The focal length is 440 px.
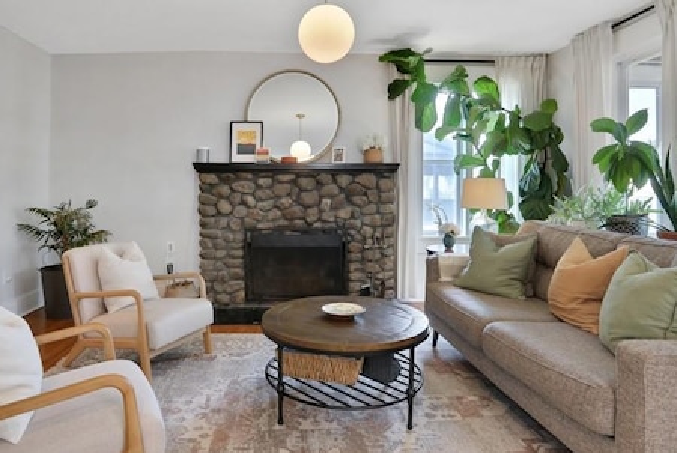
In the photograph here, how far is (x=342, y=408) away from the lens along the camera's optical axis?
6.95ft

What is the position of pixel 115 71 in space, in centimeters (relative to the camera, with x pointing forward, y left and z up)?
(446, 239, 166)

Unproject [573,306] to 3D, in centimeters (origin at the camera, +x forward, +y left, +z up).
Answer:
(246, -121, -41)

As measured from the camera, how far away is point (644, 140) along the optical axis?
4.06 m

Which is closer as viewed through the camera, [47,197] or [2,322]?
[2,322]

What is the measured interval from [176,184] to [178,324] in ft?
7.33

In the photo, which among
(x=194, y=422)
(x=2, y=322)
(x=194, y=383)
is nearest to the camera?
(x=2, y=322)

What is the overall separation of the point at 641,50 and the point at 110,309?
4.58 meters

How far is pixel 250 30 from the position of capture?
3.91 metres

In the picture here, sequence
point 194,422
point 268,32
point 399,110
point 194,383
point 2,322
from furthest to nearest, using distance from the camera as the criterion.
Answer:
point 399,110
point 268,32
point 194,383
point 194,422
point 2,322

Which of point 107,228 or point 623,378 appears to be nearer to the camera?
point 623,378

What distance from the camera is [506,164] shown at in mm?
5030

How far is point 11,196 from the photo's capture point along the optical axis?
386 cm

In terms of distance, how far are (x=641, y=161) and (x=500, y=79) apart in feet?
6.36

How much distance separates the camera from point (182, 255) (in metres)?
4.62

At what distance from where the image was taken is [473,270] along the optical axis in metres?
3.18

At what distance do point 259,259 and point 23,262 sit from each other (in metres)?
2.29

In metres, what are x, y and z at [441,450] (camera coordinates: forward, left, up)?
(2.12, -0.45, -1.01)

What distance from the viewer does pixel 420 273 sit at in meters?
4.93

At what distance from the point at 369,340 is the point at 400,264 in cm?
267

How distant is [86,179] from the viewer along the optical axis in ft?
14.8

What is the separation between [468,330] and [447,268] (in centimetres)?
81
